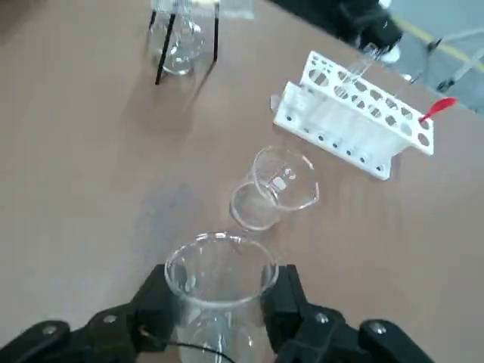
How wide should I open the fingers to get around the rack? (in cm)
approx. 11.9 centimeters

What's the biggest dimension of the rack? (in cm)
approx. 21.9 centimeters

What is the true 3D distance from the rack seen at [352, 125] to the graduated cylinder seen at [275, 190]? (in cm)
approx. 16.7 centimeters

